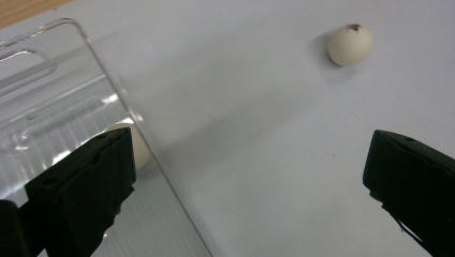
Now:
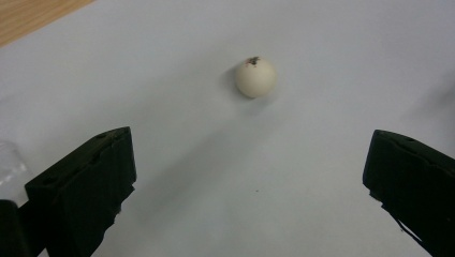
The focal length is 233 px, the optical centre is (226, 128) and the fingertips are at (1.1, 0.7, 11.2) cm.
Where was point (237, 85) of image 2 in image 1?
[328, 50]
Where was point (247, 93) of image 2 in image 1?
[336, 60]
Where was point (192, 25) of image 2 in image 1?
out of view
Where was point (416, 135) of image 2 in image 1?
out of view
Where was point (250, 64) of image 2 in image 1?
[351, 30]
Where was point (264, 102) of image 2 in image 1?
[352, 72]
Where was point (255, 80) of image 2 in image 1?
[349, 48]
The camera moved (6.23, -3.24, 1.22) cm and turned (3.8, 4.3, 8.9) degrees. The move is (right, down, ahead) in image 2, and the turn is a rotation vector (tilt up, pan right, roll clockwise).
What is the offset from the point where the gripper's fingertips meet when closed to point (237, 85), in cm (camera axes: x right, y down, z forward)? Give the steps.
Same point in image 1: (328, 50)
Lens distortion: small
Without the rotation = (328, 50) rotated by (-3.8, -4.3, -8.9) degrees = (295, 56)
Parallax in x = 295 − 237 = 58 px
Pixels from centre = 295 − 226 = 69 px
Depth = (focal length × move right − pixels from centre × move ahead) / parallax = (233 × 6.23 − 69 × 1.22) / 58 = (1451.59 − 84.18) / 58 = 1367.41 / 58 = 23.6 cm
Right of the camera = (x − centre x) × depth / focal length = (237 − 226) × 23.6 / 233 = 1.1 cm
Down from the camera = (y − centre y) × depth / focal length = (85 − 128) × 23.6 / 233 = -4.4 cm
From the fingertips = (right, down, depth) − fingertips = (1.1, -4.4, 23.6) − (1.1, 0.7, 11.2) = (0.0, -5.1, 12.4) cm
Between the fingers? no
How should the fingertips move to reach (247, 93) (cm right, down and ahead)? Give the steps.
Same point in image 1: (336, 60)
Lens distortion: small
Without the rotation = (336, 60) rotated by (-3.8, -4.3, -8.9) degrees = (304, 64)
Parallax in x = 304 − 247 = 57 px
Pixels from centre = 304 − 226 = 78 px
Depth = (focal length × move right − pixels from centre × move ahead) / parallax = (233 × 6.23 − 78 × 1.22) / 57 = (1451.59 − 95.16) / 57 = 1356.43 / 57 = 23.8 cm
Right of the camera = (x − centre x) × depth / focal length = (247 − 226) × 23.8 / 233 = 2.1 cm
Down from the camera = (y − centre y) × depth / focal length = (93 − 128) × 23.8 / 233 = -3.6 cm
From the fingertips = (right, down, depth) − fingertips = (2.1, -3.6, 23.8) − (1.1, 0.7, 11.2) = (1.0, -4.3, 12.6) cm
Between the fingers? no
